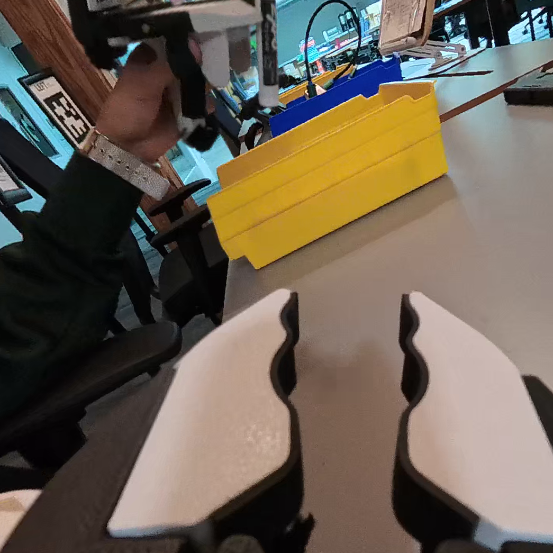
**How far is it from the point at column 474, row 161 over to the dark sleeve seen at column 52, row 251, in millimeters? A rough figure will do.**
463 millimetres

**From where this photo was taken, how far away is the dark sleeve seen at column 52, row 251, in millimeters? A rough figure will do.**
440 millimetres

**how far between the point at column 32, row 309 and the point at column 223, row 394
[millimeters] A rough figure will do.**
401 millimetres

